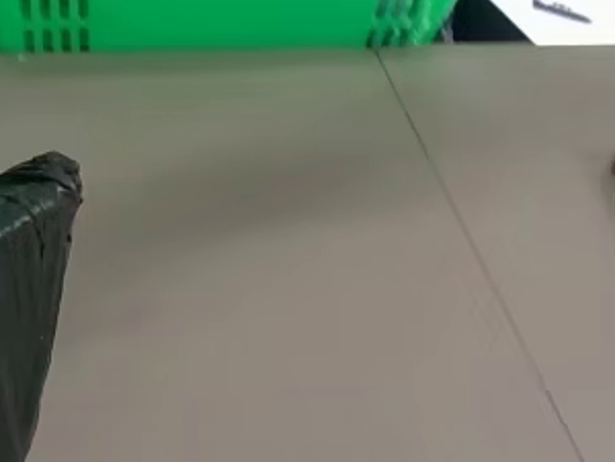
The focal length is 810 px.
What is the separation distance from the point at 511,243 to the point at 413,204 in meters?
0.058

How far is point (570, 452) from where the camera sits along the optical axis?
369 mm

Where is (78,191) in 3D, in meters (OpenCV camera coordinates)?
(-0.028, -0.005, 0.100)

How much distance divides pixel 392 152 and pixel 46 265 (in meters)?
0.420

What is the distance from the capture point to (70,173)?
100 millimetres

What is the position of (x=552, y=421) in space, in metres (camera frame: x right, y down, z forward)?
(0.109, 0.084, 0.379)

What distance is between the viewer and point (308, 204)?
1.491 ft

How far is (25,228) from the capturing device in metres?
0.081

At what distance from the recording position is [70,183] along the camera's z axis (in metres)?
0.097

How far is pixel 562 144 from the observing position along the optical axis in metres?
0.525

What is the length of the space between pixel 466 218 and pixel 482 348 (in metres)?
0.089

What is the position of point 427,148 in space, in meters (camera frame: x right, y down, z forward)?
(0.074, -0.051, 0.503)

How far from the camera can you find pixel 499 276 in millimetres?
438

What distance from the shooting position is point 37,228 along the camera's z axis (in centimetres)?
8.5

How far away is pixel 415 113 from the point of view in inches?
20.65
